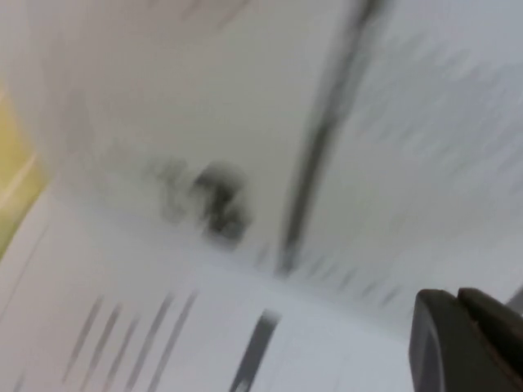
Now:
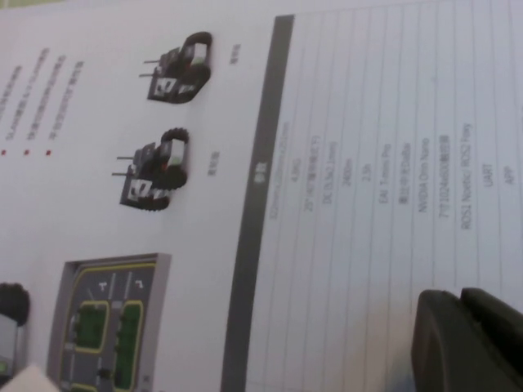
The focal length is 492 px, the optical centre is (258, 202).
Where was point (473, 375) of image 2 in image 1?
on the gripper
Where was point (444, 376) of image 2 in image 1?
on the gripper
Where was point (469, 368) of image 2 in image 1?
on the gripper
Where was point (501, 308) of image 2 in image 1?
on the gripper
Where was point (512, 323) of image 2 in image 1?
on the gripper
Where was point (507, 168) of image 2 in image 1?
out of view
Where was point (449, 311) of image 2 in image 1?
on the gripper
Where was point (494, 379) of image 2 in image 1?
on the gripper
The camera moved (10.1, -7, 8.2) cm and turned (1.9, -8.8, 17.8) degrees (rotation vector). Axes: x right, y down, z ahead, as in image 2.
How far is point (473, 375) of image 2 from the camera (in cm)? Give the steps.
Same point in image 1: it moves with the camera, so can't triangulate
Depth by eye: about 7.6 cm
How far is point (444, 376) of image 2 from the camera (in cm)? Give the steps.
Same point in image 1: it moves with the camera, so can't triangulate
Depth by eye: about 7.9 cm
